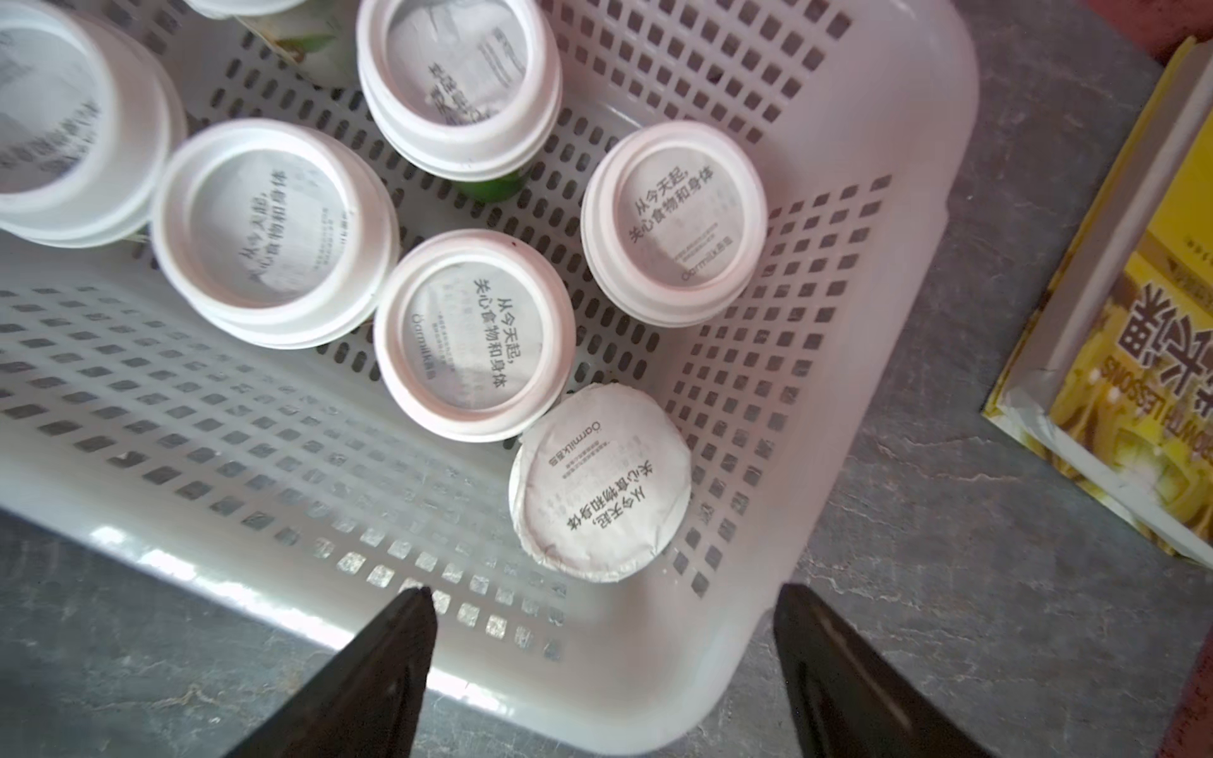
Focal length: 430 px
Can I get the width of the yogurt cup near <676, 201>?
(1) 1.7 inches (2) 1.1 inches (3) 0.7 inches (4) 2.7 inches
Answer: 4
